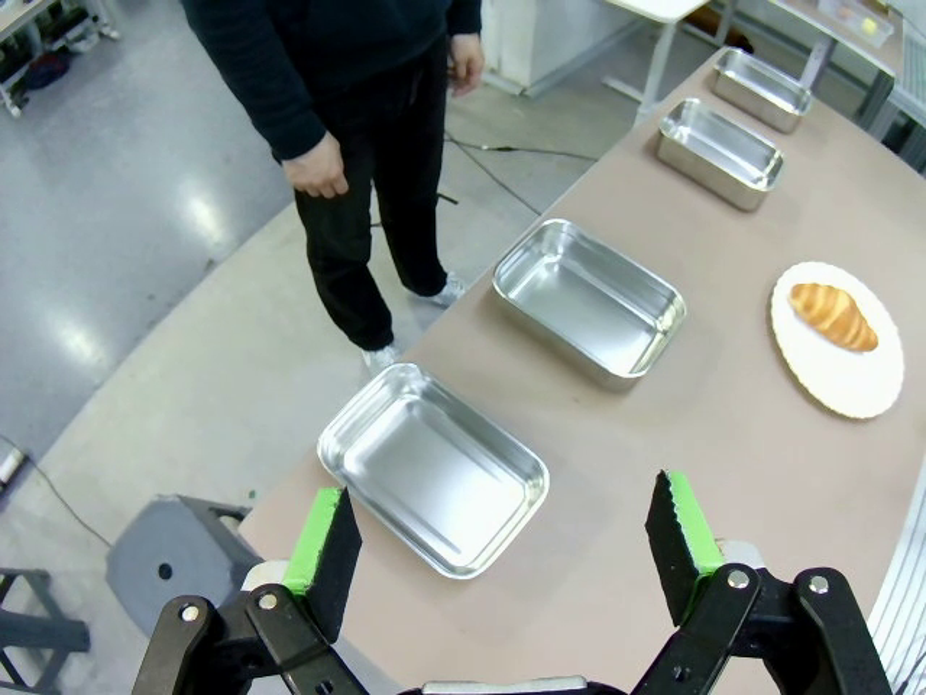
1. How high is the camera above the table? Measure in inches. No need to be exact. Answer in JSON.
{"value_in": 19}
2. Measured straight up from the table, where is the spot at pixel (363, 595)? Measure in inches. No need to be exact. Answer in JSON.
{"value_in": 0}
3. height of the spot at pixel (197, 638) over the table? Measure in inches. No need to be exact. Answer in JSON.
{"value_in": 16}
